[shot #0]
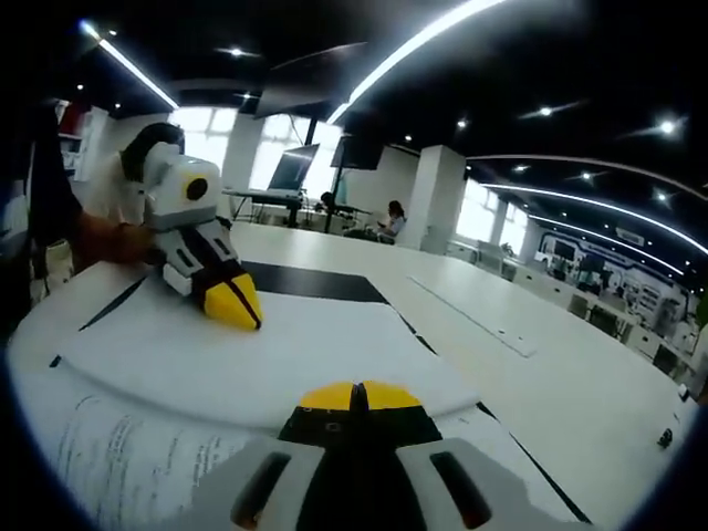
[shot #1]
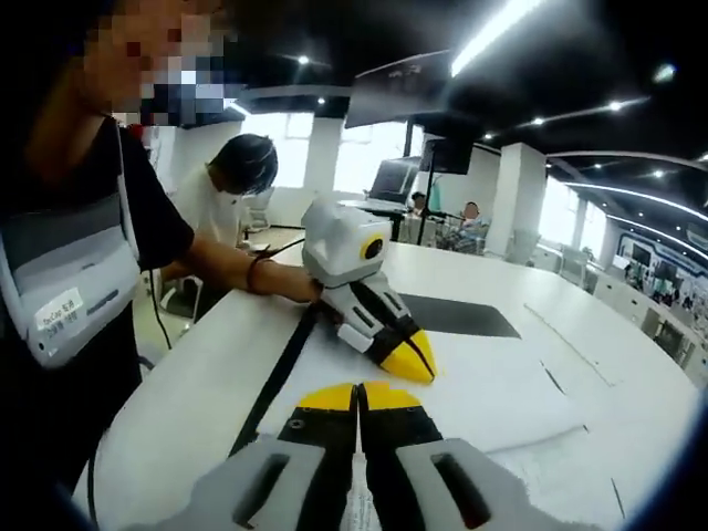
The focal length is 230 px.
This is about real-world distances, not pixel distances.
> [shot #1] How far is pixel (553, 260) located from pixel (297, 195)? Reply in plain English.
A straight line from pixel (553, 260) to pixel (297, 195) would be 457.0 centimetres long.
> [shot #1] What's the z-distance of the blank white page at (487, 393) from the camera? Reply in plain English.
The blank white page at (487, 393) appears at a camera distance of 18.3 centimetres.
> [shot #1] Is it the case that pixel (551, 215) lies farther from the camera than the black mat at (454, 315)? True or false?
true
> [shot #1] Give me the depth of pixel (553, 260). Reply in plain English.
Pixel (553, 260) appears at a camera distance of 225.6 centimetres.
